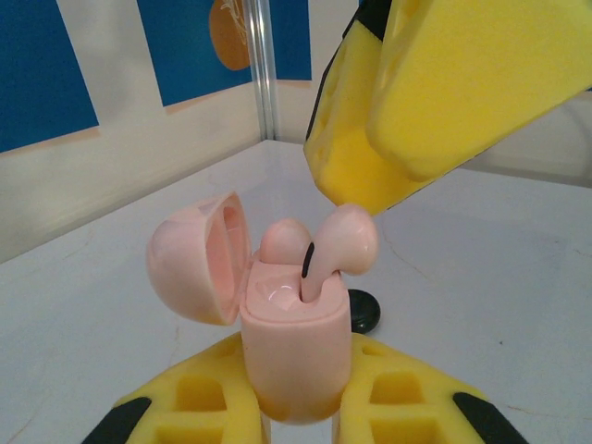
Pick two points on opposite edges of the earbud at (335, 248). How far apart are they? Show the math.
Actual size ≈ 1.7 cm
Endpoints: (303, 266), (375, 227)
Size in the image = √((375 - 303)² + (266 - 227)²) = 82 px
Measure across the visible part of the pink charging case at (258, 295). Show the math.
Actual size ≈ 4.5 cm
Endpoints: (181, 210), (343, 389)
Size in the image = √((343 - 181)² + (389 - 210)²) = 241 px
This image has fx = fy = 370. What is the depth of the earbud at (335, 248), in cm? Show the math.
Distance = focal length · actual size / size in the image = 370 · 1.7 / 82 = 7.7 cm
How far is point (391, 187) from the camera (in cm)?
9.2
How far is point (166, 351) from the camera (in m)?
0.328
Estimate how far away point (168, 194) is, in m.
0.626
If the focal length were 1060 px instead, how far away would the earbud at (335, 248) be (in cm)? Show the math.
Distance = focal length · actual size / size in the image = 1060 · 1.7 / 82 = 22.0 cm
